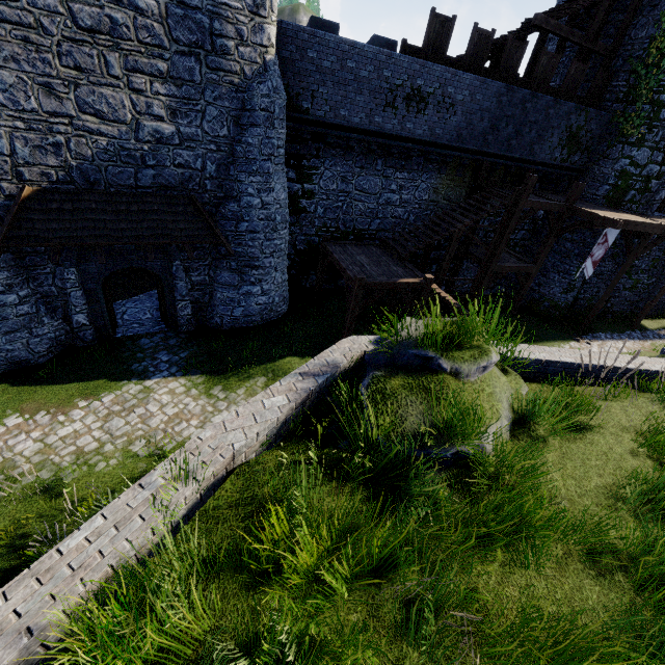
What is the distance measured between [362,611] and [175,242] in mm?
10907

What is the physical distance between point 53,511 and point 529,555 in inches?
369

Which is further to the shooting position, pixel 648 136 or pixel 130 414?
pixel 648 136

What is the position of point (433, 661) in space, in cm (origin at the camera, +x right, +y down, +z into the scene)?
(80, 260, 263)

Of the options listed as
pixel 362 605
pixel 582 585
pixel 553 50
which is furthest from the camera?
pixel 553 50

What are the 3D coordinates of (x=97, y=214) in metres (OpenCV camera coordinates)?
(-6.90, -3.46, 9.75)

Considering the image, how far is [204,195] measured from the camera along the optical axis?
11.3 meters

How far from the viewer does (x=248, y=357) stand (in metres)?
12.1

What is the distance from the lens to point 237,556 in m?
2.79

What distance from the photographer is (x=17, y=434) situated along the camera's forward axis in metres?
8.77

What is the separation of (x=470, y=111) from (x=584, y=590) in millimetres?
16971

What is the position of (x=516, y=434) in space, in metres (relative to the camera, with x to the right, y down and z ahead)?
(2.65, 1.47, 4.77)

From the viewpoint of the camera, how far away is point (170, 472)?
350 cm

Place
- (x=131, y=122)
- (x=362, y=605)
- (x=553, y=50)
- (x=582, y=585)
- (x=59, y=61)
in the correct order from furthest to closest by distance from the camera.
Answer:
1. (x=553, y=50)
2. (x=131, y=122)
3. (x=59, y=61)
4. (x=582, y=585)
5. (x=362, y=605)

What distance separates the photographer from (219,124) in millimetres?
10383

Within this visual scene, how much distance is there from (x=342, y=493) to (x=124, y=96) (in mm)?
11303

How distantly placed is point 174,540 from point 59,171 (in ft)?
35.1

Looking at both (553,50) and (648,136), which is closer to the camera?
(648,136)

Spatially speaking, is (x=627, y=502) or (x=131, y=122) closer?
(x=627, y=502)

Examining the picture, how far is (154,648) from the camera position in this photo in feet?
7.91

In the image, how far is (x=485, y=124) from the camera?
49.5 ft

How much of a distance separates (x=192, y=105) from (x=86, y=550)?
1120 centimetres

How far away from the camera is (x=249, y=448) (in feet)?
13.9
